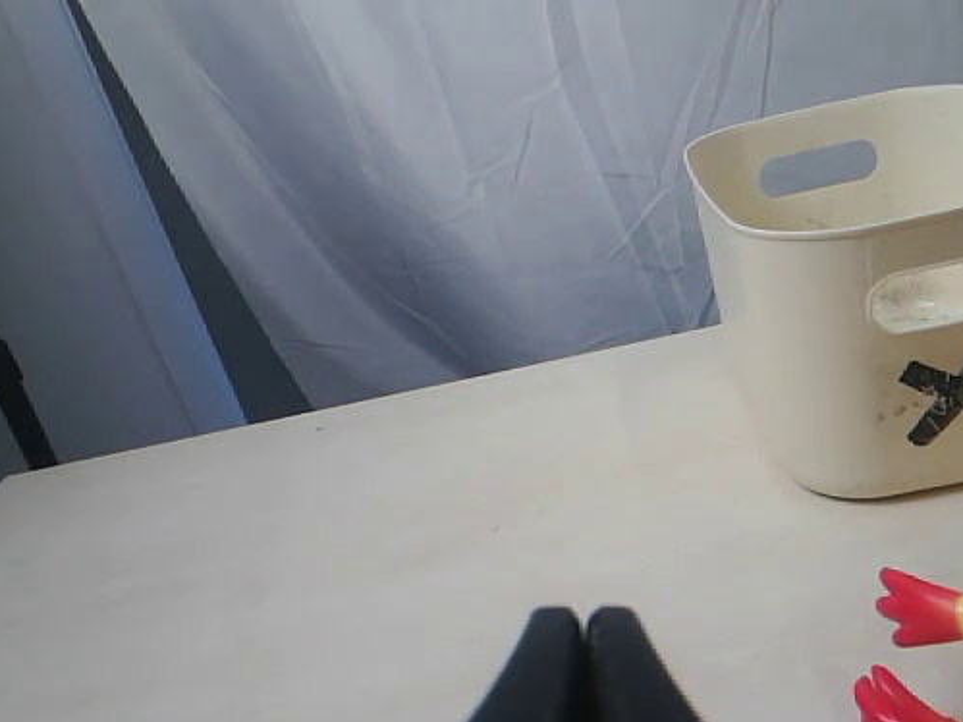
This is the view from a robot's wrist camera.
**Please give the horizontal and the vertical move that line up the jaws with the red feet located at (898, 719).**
Right by 0.107 meters, down by 0.136 meters

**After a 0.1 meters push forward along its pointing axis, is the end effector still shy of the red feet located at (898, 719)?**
Yep

